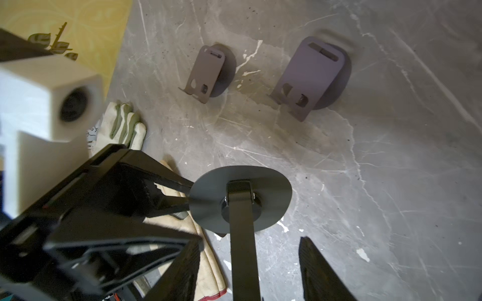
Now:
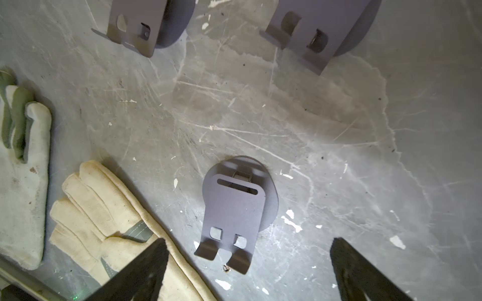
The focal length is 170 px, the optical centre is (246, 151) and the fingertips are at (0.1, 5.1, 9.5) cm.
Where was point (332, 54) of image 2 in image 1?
[311, 109]
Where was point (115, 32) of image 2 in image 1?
[189, 89]
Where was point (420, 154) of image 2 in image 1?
[380, 184]
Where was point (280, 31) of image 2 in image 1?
[279, 94]
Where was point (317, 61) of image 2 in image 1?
[299, 114]
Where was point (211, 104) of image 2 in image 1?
[236, 133]
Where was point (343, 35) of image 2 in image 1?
[317, 98]
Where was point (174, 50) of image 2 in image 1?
[219, 98]
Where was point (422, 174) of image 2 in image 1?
[381, 200]
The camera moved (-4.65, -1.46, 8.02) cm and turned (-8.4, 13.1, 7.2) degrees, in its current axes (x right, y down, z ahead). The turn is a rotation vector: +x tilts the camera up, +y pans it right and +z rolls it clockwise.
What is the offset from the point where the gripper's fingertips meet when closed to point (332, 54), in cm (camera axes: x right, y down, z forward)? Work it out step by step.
In image 1: (311, 109)
Lens distortion: small
With the camera's turn undone = (311, 109) rotated by (8.4, -13.1, -7.2) degrees = (264, 79)
Parallax in x = 264 − 332 = -68 px
Pixels from centre = 264 − 246 = 18 px
Depth = (focal length × move right − pixels from centre × move ahead) ÷ parallax = (170 × (-4.65) − 18 × 8.02) ÷ (-68) = (-790.5 − 144.36) ÷ (-68) = -934.86 ÷ (-68) = 13.7 cm
Right of the camera ≈ 6.9 cm
Down from the camera ≈ -7.3 cm
Offset = (right, down, depth) − fingertips = (6.9, -7.3, 13.7) − (0.1, 5.1, 9.5) = (6.8, -12.4, 4.2) cm
Is that point where the fingertips would close? no
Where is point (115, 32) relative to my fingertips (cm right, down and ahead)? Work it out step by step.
In image 1: (189, 89)
Lens distortion: small
With the camera's turn undone = (189, 89) rotated by (8.4, -13.1, -7.2) degrees = (124, 61)
Parallax in y = 61 − 32 = 29 px
Pixels from centre = 61 − 151 = -90 px
Depth = (focal length × move down − pixels from centre × move ahead) ÷ parallax = (170 × (-1.46) − (-90) × 8.02) ÷ 29 = (-248.2 − (-721.8)) ÷ 29 = 473.6 ÷ 29 = 16.3 cm
Right of the camera ≈ -12.6 cm
Down from the camera ≈ -10.7 cm
Offset = (right, down, depth) − fingertips = (-12.6, -10.7, 16.3) − (0.1, 5.1, 9.5) = (-12.7, -15.8, 6.8) cm
Is that point where the fingertips would close? no
